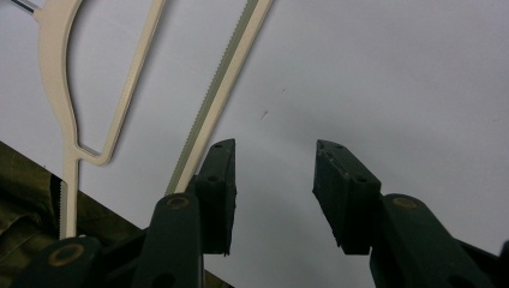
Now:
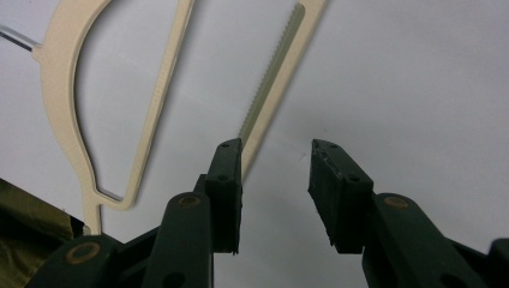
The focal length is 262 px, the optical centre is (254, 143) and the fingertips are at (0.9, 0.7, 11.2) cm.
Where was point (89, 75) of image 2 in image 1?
[82, 35]
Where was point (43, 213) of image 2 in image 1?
[25, 176]
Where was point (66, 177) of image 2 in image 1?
[51, 131]
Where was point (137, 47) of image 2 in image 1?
[125, 14]
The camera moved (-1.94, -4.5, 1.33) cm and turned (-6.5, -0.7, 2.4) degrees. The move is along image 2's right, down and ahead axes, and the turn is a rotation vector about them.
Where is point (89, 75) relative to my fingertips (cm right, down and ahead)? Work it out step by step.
In image 1: (82, 35)
Lens distortion: small
With the camera's turn undone = (82, 35) rotated by (6.5, 0.7, -2.4) degrees = (72, 7)
Parallax in y = 7 - 75 = -68 px
Pixels from centre = 7 - 143 = -136 px
Depth = (focal length * move down - pixels from centre * move ahead) / parallax = (262 * (-4.5) - (-136) * 1.33) / (-68) = (-1179 - (-180.88)) / (-68) = -998.12 / (-68) = 14.7 cm
Right of the camera = (x - centre x) * depth / focal length = (89 - 254) * 14.7 / 262 = -9.3 cm
Down from the camera = (y - centre y) * depth / focal length = (75 - 143) * 14.7 / 262 = -3.8 cm
Offset = (right, down, depth) - fingertips = (-9.3, -3.8, 14.7) - (0.9, 0.7, 11.2) = (-10.2, -4.5, 3.5) cm
Between the fingers? no
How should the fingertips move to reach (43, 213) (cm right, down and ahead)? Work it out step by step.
In image 1: (25, 176)
Lens distortion: small
With the camera's turn undone = (25, 176) rotated by (6.5, 0.7, -2.4) degrees = (34, 155)
Parallax in y = 155 - 213 = -58 px
Pixels from centre = 155 - 143 = 12 px
Depth = (focal length * move down - pixels from centre * move ahead) / parallax = (262 * (-4.5) - 12 * 1.33) / (-58) = (-1179 - 15.96) / (-58) = -1194.96 / (-58) = 20.6 cm
Right of the camera = (x - centre x) * depth / focal length = (43 - 254) * 20.6 / 262 = -16.6 cm
Down from the camera = (y - centre y) * depth / focal length = (213 - 143) * 20.6 / 262 = 5.5 cm
Offset = (right, down, depth) - fingertips = (-16.6, 5.5, 20.6) - (0.9, 0.7, 11.2) = (-17.5, 4.8, 9.4) cm
Between the fingers? no
